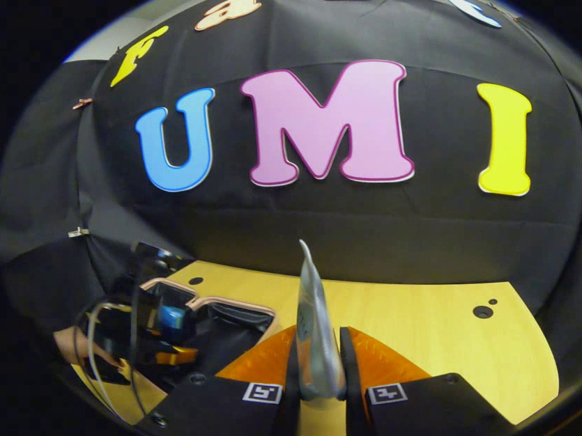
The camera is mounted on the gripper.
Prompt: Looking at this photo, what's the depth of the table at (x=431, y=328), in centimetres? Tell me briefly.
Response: Depth: 36.1 cm.

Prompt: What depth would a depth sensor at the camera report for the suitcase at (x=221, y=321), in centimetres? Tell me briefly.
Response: Maybe 49.7 cm.

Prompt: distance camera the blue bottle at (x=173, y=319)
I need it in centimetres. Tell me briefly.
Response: Its depth is about 40.1 cm.

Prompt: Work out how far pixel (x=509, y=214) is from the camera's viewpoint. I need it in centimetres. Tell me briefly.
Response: 34.5 cm from the camera.

